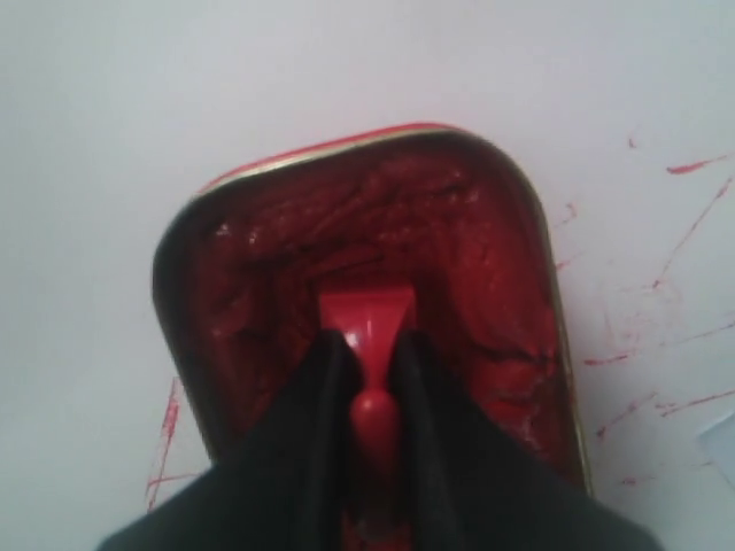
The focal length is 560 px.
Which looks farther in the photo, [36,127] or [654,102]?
[36,127]

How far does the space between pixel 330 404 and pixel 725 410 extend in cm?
12.1

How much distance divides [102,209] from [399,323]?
11.1 centimetres

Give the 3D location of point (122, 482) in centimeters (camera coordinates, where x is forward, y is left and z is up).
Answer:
(18.2, 7.8, -7.4)

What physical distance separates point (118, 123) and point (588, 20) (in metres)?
0.138

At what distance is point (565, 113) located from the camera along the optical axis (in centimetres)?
15.5

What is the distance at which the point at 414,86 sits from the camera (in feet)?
0.526

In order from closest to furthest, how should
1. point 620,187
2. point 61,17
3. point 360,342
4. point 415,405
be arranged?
point 415,405
point 360,342
point 620,187
point 61,17

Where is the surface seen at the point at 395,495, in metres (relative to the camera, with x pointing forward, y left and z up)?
(0.104, -0.005, -0.045)

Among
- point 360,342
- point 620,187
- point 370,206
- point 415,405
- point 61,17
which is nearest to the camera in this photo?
point 415,405

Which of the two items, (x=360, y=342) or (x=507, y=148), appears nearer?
(x=360, y=342)

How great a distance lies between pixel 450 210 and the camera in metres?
0.134

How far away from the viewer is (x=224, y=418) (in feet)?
0.451

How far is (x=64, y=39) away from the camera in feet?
0.573

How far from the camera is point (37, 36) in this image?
6.93 inches

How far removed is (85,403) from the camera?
18.2 centimetres

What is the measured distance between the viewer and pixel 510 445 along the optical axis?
0.078 metres

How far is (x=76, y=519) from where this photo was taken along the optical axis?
18.6cm

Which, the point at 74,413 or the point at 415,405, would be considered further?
the point at 74,413

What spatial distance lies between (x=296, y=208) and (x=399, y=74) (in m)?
0.056

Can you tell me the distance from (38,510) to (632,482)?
18.5 centimetres

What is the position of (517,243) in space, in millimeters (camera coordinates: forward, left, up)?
(134, -36, 2)

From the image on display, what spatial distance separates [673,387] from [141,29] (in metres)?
0.183
